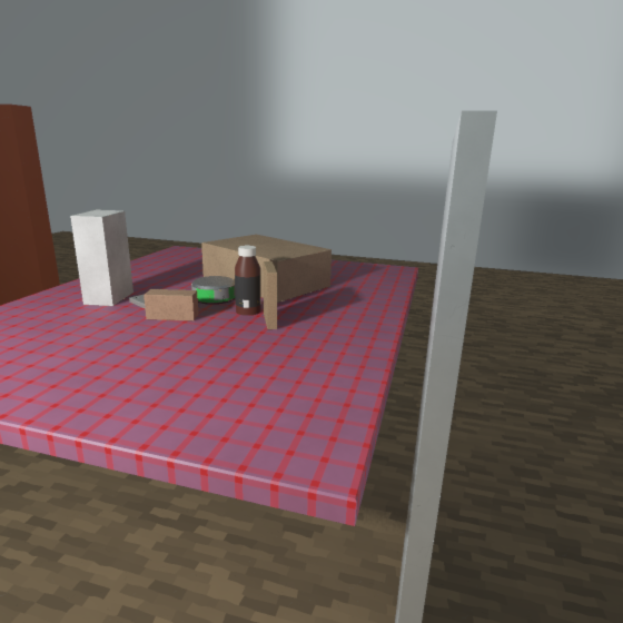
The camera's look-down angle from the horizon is 20 deg.
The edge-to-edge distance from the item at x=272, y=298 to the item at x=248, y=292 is 0.9 centimeters.
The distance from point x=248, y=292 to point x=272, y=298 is 8.0 centimeters.
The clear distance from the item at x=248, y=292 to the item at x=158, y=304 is 6.6 centimeters.
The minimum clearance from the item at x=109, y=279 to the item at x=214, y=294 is 12.6 centimeters.
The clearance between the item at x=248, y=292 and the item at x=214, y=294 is 3.9 centimeters.
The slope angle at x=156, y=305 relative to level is 90 deg.
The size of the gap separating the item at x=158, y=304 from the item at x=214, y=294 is 5.4 centimeters.
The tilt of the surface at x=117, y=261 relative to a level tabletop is 90 deg.
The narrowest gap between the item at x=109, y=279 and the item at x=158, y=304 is 8.9 centimeters.
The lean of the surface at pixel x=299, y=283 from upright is 0 deg.
